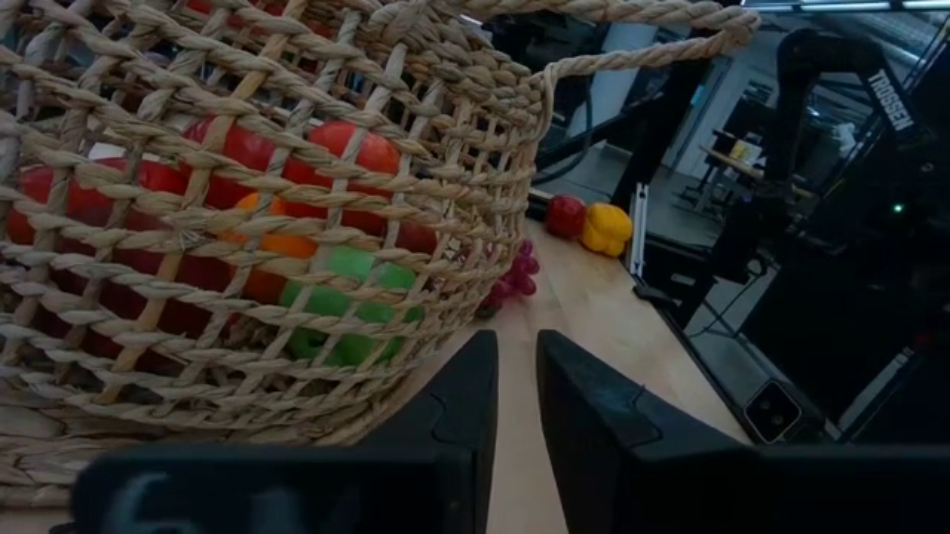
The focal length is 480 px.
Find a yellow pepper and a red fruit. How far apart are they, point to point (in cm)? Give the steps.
Yellow pepper: at (609, 224), depth ≈ 70.6 cm
Red fruit: at (566, 208), depth ≈ 71.2 cm
Difference in the image plane ≈ 6.7 cm
Depth difference = 71.2 - 70.6 = 0.6 cm
Distance = sqrt(difference in the image plane^2 + depth difference^2) = sqrt(6.7^2 + 0.6^2) = 6.7 cm
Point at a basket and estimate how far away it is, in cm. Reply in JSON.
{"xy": [193, 88], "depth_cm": 17.5}
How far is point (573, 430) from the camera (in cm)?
8.0
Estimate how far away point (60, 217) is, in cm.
17.3
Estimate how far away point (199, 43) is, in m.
0.177
